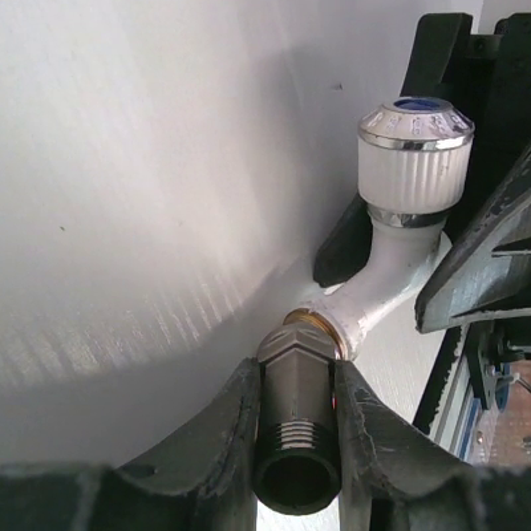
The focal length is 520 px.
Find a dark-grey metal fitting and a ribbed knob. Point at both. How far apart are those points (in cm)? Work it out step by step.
Dark-grey metal fitting: pixel (298, 458), depth ≈ 12.0 cm
Ribbed knob: pixel (416, 140), depth ≈ 15.6 cm
Difference across the image ≈ 9.3 cm
Depth difference = 15.6 - 12.0 = 3.6 cm
Straight-line distance = √(difference across the image² + depth difference²) = √(9.3² + 3.6²) = 10.0 cm
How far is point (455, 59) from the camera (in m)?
0.206
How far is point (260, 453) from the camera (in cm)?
11.5
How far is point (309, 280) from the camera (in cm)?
19.6
